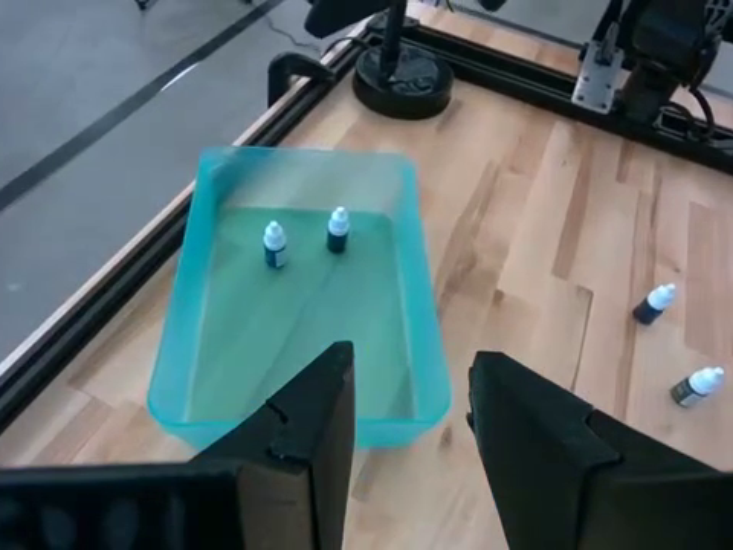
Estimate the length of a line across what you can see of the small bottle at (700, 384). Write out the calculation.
True size: about 4.4 cm
Edges: (675, 400), (722, 371)
Apparent size = sqrt((722 - 675)^2 + (400 - 371)^2) = 55 px
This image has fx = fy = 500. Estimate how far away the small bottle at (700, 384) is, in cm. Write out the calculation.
Depth = focal length * true size / apparent size = 500 * 4.4 / 55 = 40.0 cm
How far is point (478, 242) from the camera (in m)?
0.494
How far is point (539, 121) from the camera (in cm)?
63.3
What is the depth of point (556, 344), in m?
0.430
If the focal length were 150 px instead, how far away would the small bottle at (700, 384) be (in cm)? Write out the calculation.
Depth = focal length * true size / apparent size = 150 * 4.4 / 55 = 12.0 cm
